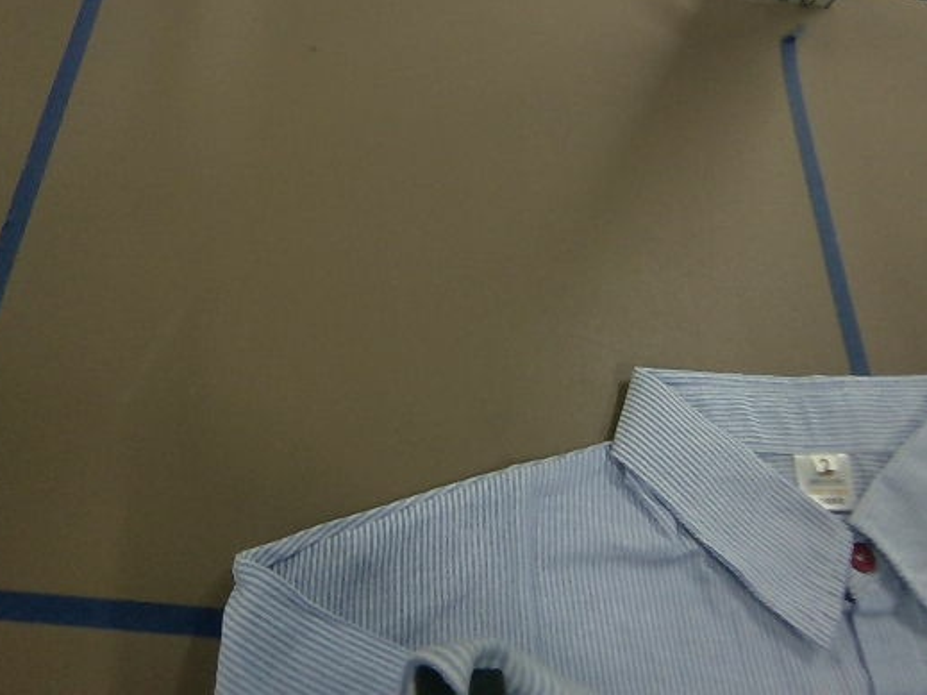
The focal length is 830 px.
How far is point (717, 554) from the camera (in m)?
0.336
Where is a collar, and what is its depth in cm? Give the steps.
Location: (693, 431)
Edge pixels: (790, 623), (794, 377)
Apparent size = sqrt((794 - 790)^2 + (623 - 377)^2) = 246 px
Physical size: about 11.1 cm
Distance from the camera = focal length * physical size / apparent size = 830 * 11.1 / 246 = 37.5 cm
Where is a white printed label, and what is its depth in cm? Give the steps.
Location: (824, 476)
Edge pixels: (824, 454), (824, 506)
Apparent size = 506 - 454 = 52 px
Physical size: about 2.3 cm
Distance from the camera = focal length * physical size / apparent size = 830 * 2.3 / 52 = 36.7 cm
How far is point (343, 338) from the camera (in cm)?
36.8
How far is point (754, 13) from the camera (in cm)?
50.4
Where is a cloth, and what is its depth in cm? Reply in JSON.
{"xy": [665, 560], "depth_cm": 33.5}
